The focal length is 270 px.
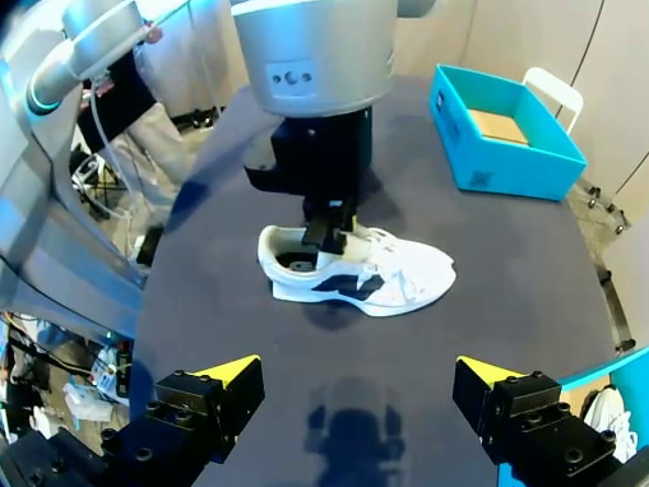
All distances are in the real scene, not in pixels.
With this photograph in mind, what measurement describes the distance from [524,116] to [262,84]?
2.693ft

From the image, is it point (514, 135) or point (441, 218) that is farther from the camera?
point (514, 135)

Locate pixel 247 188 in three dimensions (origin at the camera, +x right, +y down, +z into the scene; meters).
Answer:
(-0.168, -0.121, 0.563)

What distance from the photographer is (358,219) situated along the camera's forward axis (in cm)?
48.7

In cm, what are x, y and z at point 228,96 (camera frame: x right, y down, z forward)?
(-87.8, -130.0, 201.7)

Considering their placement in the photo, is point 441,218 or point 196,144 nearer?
point 441,218

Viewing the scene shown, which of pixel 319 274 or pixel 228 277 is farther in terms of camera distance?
pixel 228 277

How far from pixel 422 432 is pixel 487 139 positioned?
1.610ft

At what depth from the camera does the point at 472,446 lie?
0.263 metres

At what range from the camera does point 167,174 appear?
1258 mm

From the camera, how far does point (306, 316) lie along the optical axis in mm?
403

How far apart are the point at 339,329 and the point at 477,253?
280mm

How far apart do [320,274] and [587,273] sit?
56.9cm

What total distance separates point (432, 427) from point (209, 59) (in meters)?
2.519

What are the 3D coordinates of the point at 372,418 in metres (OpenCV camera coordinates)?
(0.061, 0.244, 0.313)

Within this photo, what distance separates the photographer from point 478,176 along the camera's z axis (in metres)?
0.463

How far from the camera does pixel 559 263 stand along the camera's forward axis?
0.393 metres

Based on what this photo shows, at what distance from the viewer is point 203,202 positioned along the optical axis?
55.9cm

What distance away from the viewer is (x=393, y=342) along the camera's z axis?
368 millimetres

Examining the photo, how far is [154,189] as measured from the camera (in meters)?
1.208

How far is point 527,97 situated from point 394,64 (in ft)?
3.931

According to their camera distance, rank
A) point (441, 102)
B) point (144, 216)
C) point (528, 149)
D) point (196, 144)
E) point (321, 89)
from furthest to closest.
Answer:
point (196, 144), point (144, 216), point (441, 102), point (528, 149), point (321, 89)

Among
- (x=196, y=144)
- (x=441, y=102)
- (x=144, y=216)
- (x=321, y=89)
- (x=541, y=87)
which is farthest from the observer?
(x=196, y=144)
